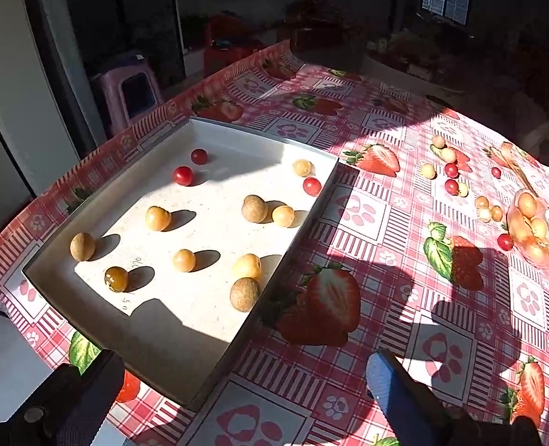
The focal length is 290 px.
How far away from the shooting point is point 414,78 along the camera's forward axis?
142.1 centimetres

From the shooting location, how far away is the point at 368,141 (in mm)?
423

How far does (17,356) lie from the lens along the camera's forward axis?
0.621 meters

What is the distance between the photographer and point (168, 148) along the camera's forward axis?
1.174 ft

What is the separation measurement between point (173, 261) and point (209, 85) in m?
0.342

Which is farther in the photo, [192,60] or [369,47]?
[192,60]

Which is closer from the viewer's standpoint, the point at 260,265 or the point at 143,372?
the point at 143,372

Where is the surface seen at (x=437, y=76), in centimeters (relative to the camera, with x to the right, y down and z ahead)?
(104.7, -97.1, 147.1)

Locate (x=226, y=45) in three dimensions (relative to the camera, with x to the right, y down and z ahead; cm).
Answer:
(-30.2, -131.2, 182.0)

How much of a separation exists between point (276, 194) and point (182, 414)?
9.36 inches

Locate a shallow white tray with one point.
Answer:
(281, 251)

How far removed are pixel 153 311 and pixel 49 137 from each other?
1.272 metres

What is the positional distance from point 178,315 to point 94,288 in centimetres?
9.0

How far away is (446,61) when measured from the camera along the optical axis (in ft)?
5.196

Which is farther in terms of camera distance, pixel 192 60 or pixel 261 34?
pixel 261 34

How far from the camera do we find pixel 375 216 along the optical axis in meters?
0.314

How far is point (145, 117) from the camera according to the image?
0.346 meters

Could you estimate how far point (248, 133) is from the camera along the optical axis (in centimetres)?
35.9
